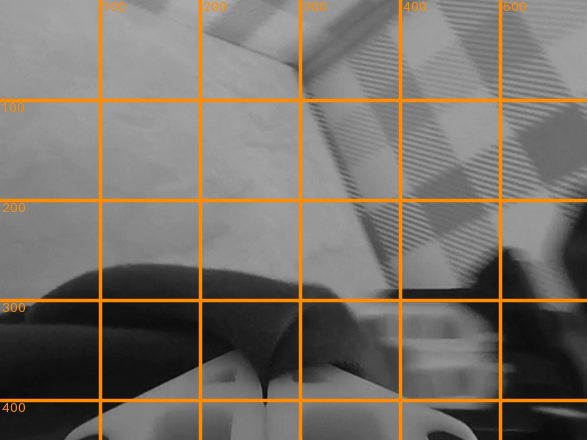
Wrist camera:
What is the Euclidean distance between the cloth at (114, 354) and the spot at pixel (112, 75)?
About 0.474 m apart.
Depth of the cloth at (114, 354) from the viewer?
That's 0.120 m.
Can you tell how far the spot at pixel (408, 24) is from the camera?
Estimated at 0.843 m.
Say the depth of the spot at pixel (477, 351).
0.178 m, roughly.
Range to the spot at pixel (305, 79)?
Maybe 0.936 m.
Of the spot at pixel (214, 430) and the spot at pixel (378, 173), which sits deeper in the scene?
The spot at pixel (378, 173) sits farther back.
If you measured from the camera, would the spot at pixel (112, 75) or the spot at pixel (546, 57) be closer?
It's the spot at pixel (112, 75).
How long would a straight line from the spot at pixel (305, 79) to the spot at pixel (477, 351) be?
0.819 m
